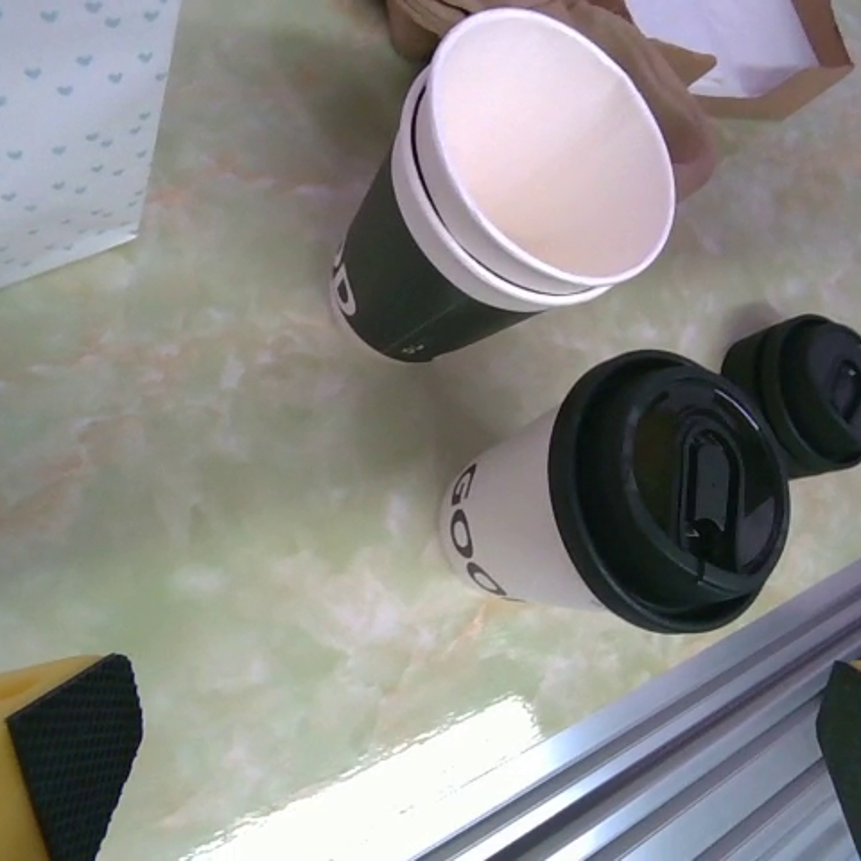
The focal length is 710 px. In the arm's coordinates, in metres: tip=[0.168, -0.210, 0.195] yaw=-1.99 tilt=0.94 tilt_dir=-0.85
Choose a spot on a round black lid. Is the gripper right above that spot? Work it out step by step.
Round black lid: pixel (666, 467)
Spot straight below the gripper: (222, 651)
Error right in the image ≈ 0.095 m
Error up in the image ≈ 0.052 m
Image right, in the arm's axes = (cos(yaw), sin(yaw)) = (cos(-1.99), sin(-1.99)) = (-0.407, -0.913)
Image up, in the arm's axes = (-sin(yaw), cos(yaw)) = (0.913, -0.407)
Move = error right × image right + error up × image up = 0.095 × (-0.407, -0.913) + 0.052 × (0.913, -0.407) = (0.009, -0.108) m
New position = tip + move = (0.168, -0.210) + (0.009, -0.108) = (0.177, -0.318) m
Distance to move = √(0.009² + (-0.108)²) = 0.108 m
Lined up (within 0.02 m)? 0.108 ≥ 0.02, so no
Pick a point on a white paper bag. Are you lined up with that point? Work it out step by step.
White paper bag: pixel (27, 99)
Spot straight below the gripper: (222, 651)
Error right in the image ≈ -0.077 m
Error up in the image ≈ 0.119 m
Image right, in the arm's axes = (cos(yaw), sin(yaw)) = (cos(-1.99), sin(-1.99)) = (-0.407, -0.913)
Image up, in the arm's axes = (-sin(yaw), cos(yaw)) = (0.913, -0.407)
Move = error right × image right + error up × image up = -0.077 × (-0.407, -0.913) + 0.119 × (0.913, -0.407) = (0.140, 0.022) m
New position = tip + move = (0.168, -0.210) + (0.140, 0.022) = (0.308, -0.188) m
Distance to move = √(0.140² + 0.022²) = 0.142 m
Lined up (within 0.02 m)? 0.142 ≥ 0.02, so no
